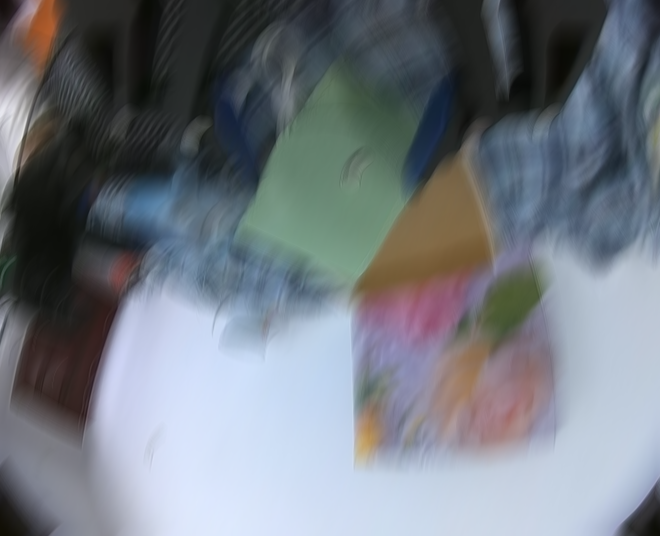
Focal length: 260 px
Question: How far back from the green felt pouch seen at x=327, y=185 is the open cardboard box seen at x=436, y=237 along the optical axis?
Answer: 21 centimeters

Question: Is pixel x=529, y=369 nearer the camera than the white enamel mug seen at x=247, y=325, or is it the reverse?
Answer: pixel x=529, y=369

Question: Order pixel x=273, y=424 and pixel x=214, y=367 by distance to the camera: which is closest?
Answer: pixel x=273, y=424

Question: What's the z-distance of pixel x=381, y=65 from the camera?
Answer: 17 centimeters

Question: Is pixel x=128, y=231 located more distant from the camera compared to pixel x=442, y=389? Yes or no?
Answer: no

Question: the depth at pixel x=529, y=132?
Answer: 18 centimeters

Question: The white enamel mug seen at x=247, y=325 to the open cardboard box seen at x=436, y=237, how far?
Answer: 39 centimeters

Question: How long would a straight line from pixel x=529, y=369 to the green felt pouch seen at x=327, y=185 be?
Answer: 34 centimeters

